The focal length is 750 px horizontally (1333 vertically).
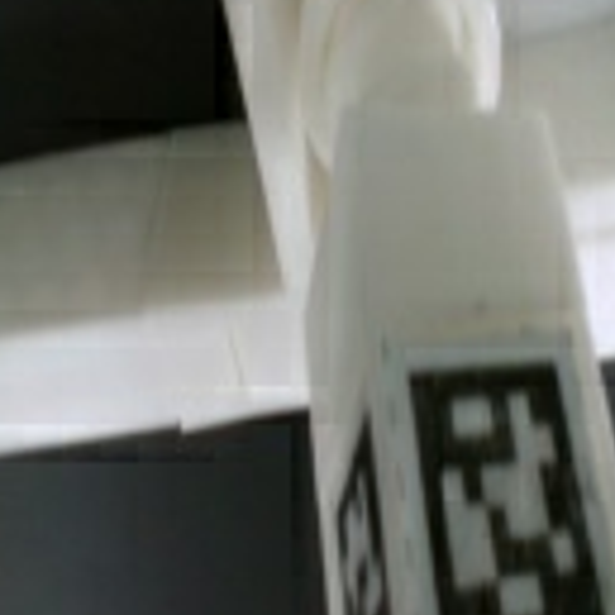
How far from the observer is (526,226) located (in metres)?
0.098

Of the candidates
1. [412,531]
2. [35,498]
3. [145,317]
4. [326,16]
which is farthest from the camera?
[35,498]

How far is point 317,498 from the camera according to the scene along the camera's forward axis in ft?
0.761

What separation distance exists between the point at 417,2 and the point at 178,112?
71 mm

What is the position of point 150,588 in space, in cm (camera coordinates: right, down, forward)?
(-5.3, 5.3, 26.0)

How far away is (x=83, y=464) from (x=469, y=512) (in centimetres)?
16.9

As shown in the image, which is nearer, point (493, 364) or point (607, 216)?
point (493, 364)

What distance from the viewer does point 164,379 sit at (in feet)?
0.522

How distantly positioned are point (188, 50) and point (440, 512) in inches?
3.76

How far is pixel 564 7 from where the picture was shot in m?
0.142

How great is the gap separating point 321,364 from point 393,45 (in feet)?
0.111

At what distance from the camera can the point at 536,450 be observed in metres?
0.088

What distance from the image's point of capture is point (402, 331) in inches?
3.57

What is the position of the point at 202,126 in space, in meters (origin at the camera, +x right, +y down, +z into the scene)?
(-0.023, -0.022, 0.168)

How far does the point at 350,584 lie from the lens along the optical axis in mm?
82

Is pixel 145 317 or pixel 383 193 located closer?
pixel 383 193

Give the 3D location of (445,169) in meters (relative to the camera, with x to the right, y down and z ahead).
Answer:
(0.018, -0.010, 0.098)

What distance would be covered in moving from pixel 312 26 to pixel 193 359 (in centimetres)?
5.5

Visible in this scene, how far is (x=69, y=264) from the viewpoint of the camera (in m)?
0.161

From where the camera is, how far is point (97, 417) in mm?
166

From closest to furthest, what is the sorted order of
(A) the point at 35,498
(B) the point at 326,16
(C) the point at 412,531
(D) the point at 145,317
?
1. (C) the point at 412,531
2. (B) the point at 326,16
3. (D) the point at 145,317
4. (A) the point at 35,498

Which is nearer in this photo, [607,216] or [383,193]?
[383,193]
